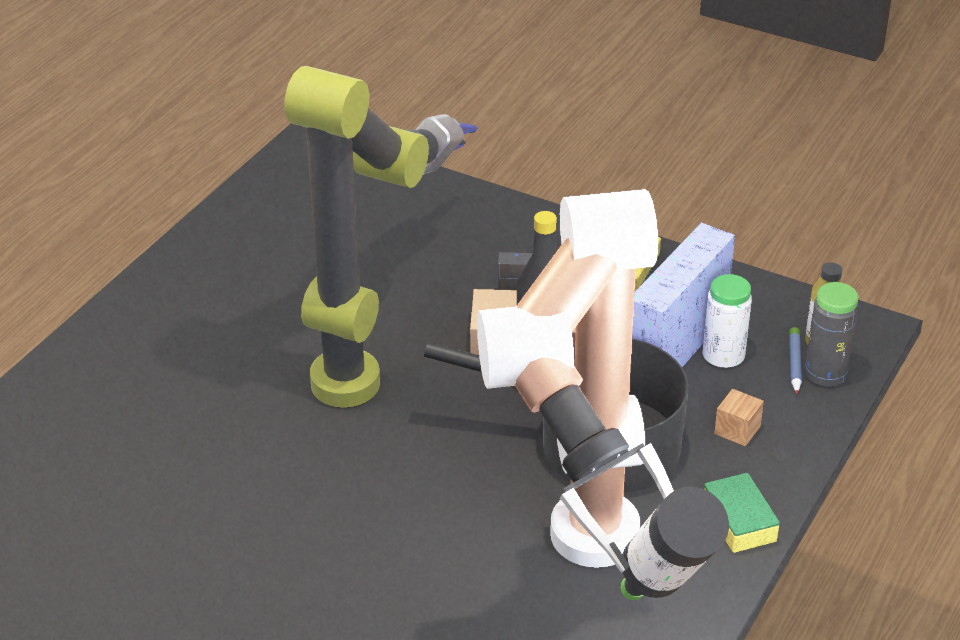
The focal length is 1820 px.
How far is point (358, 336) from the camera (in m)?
2.554
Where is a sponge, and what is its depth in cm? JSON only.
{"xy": [745, 512], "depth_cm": 241.5}
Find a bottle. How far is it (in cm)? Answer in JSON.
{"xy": [674, 543], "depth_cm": 187.6}
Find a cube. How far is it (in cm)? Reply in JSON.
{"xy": [738, 417], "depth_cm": 254.1}
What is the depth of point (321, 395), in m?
2.627
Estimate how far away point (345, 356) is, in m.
2.594
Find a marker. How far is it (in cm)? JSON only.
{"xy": [795, 358], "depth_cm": 268.5}
